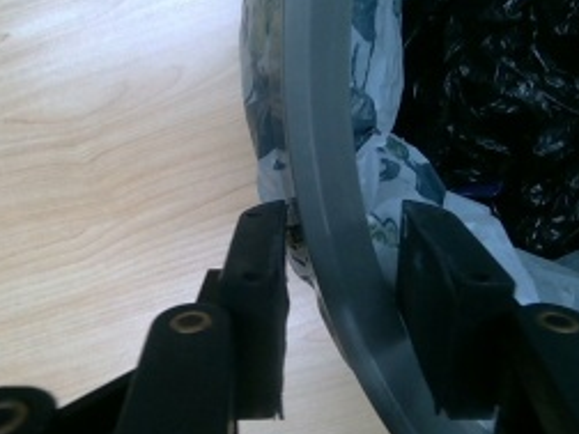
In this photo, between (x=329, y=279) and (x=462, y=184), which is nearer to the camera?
(x=329, y=279)

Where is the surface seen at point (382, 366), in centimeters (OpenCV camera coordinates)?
(1.8, 2.8, 9.3)

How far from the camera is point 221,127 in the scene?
37.0 cm

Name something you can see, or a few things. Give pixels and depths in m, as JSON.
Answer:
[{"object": "bin", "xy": [329, 226], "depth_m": 0.089}]

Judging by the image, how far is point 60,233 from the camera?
0.385 m

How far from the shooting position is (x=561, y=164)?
9.37 inches

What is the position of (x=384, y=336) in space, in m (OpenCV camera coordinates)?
(0.018, 0.023, 0.094)

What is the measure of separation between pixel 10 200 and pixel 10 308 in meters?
0.086

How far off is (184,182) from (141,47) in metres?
0.104

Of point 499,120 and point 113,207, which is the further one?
point 113,207

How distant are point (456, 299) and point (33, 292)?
0.393 meters

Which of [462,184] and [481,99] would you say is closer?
[481,99]

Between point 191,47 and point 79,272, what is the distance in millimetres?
193

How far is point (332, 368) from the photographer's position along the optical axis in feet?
1.286

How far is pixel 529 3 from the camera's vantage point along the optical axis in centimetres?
19.9

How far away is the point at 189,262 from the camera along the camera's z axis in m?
0.384

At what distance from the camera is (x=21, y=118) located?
0.375 metres

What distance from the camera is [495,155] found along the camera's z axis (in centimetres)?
23.3
